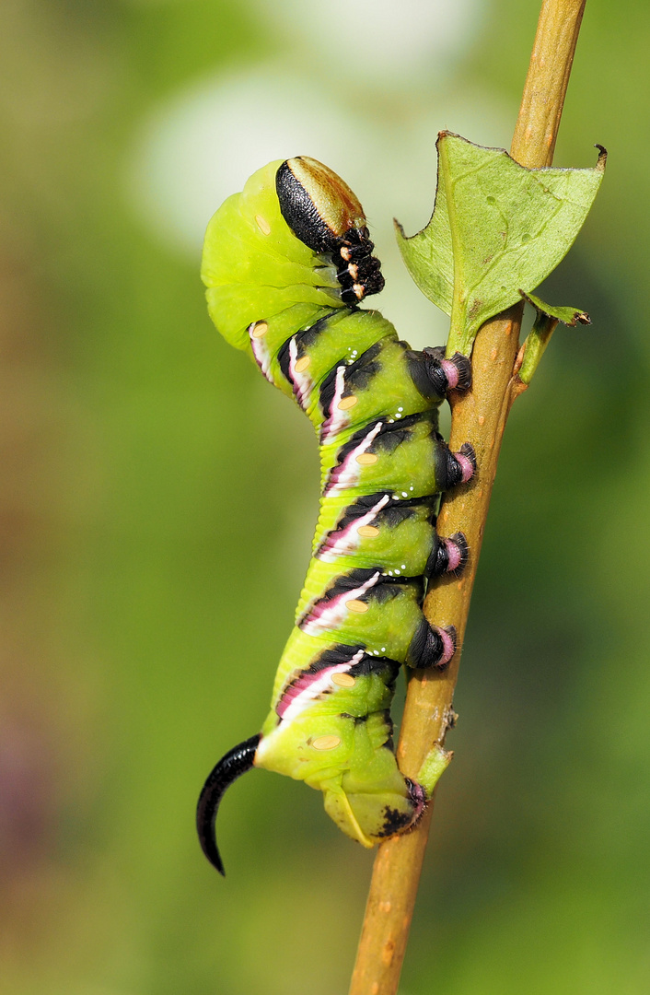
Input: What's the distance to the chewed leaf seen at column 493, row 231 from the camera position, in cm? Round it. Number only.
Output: 11
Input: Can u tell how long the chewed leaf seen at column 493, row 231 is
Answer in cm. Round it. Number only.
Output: 2
